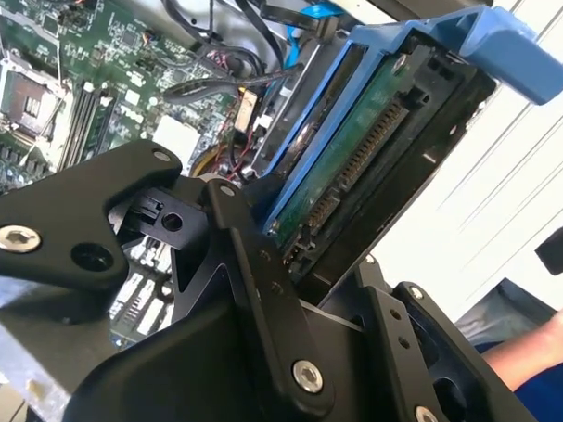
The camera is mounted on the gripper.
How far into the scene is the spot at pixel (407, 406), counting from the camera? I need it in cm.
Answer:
6.8 cm
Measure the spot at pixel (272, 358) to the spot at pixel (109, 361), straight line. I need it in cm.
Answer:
2.6 cm
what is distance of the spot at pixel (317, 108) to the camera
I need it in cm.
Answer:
14.6 cm
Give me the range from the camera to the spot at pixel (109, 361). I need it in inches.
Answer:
2.3 in
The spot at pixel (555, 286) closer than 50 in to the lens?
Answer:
yes
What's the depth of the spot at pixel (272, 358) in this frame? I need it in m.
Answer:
0.061 m
